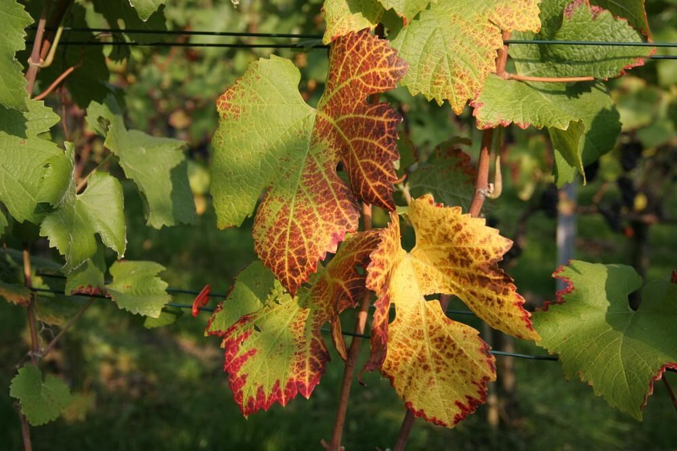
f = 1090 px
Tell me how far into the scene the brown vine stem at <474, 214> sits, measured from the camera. 65.0 centimeters.
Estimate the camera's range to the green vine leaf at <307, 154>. 60.3 centimeters.
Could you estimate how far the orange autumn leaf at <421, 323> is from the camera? 61.1 centimeters.
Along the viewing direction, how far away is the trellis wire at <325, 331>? 67.7 centimeters.
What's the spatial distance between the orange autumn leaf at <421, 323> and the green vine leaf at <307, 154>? 11.4 centimeters.
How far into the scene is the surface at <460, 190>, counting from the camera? 72.4 centimeters.
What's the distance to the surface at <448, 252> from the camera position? 60.2 centimeters.
